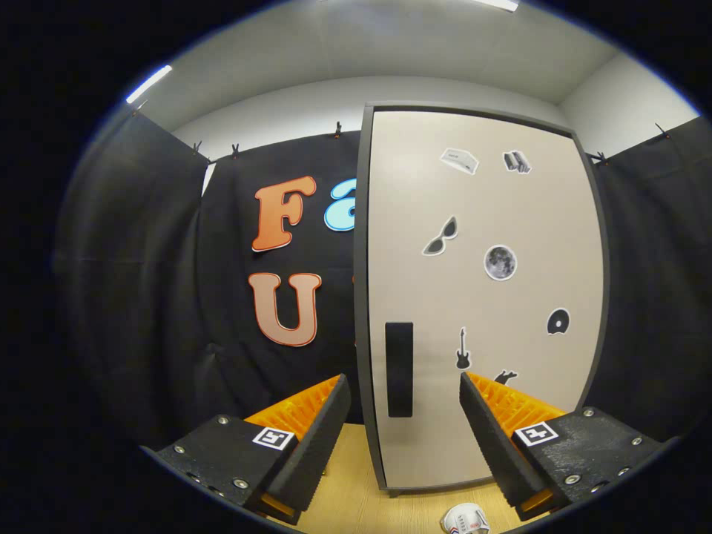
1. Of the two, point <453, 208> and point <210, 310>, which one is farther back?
Depth comparison of point <453, 208> and point <210, 310>: the farther is point <210, 310>.
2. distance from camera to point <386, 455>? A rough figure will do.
From the lens, point <386, 455> is about 25 cm away.
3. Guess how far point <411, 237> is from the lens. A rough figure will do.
The camera depth at point <411, 237> is 27 cm.
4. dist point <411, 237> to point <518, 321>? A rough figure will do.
In the real scene, point <411, 237> and point <518, 321> are separated by 18 cm, point to point.
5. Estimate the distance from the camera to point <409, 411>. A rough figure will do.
The camera is separated from point <409, 411> by 25 cm.
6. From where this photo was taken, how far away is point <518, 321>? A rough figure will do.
Judging by eye, point <518, 321> is 24 cm from the camera.
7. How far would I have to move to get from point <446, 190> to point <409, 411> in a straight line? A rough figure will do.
As the crow flies, point <446, 190> to point <409, 411> is 32 cm.
